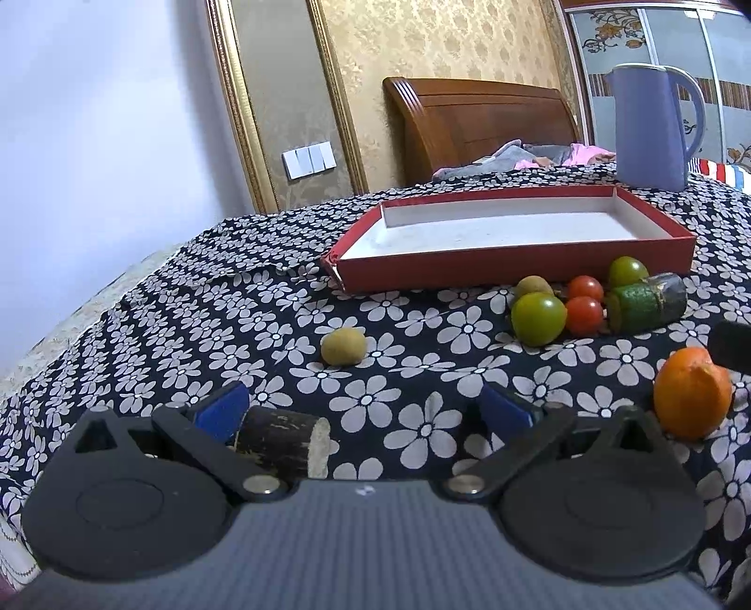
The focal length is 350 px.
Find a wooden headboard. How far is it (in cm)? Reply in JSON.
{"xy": [457, 121], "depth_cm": 134.1}
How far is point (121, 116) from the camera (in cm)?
71.9
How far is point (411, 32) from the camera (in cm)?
120.9
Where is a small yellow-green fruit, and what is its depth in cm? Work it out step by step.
Pixel: (342, 348)
Edge pixels: (320, 346), (366, 346)
Apparent size = 366 − 320 = 46 px
True size ≈ 2.9 cm
Distance from the camera = focal length × true size / apparent size = 350 × 2.9 / 46 = 22.1 cm
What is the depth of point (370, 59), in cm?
112.9
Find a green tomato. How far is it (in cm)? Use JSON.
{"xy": [538, 314], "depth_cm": 18.6}
